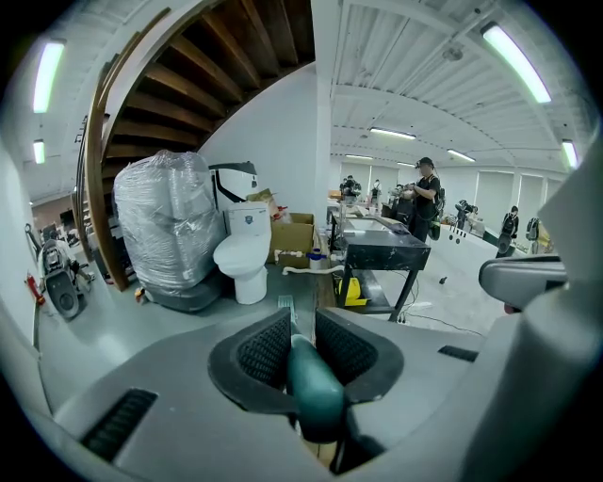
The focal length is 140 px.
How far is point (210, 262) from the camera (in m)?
1.047
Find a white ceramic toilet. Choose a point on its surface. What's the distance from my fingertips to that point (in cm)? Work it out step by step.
Where the fingertips would meet: pixel (310, 306), depth ≈ 11.0 cm
White ceramic toilet: pixel (239, 256), depth ≈ 90.9 cm
Ahead = object depth - fingertip depth = 90.9 - 11.0 = 79.9 cm
Right of the fingertips ≈ -41.8 cm
Down from the fingertips ≈ 4.8 cm
Distance = √(ahead² + right² + down²) = √(79.9² + (-41.8)² + 4.8²) = 90.3 cm
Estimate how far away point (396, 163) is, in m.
5.572
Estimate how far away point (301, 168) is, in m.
1.794
